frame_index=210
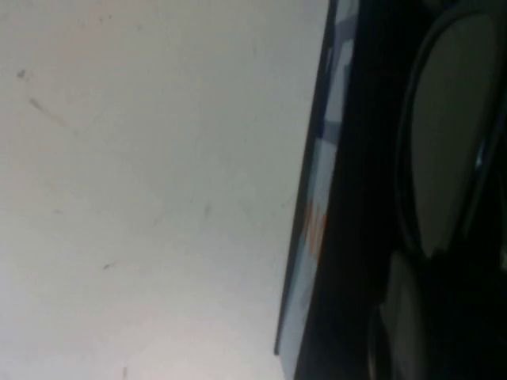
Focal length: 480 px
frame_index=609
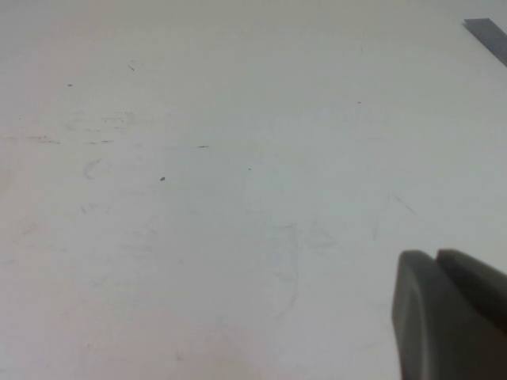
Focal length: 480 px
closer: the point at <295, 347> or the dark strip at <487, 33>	point at <295, 347>
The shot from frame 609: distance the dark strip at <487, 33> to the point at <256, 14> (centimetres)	28.2
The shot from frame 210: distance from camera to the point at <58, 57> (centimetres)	17.7
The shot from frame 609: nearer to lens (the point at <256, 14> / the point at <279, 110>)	point at <279, 110>
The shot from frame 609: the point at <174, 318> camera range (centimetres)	28.1
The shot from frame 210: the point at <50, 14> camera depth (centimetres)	17.4
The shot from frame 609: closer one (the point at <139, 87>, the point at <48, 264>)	point at <48, 264>
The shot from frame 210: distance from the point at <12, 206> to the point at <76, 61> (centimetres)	6.2
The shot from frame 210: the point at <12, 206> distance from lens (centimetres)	18.8
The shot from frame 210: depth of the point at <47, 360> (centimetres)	20.4
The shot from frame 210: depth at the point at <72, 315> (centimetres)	20.0
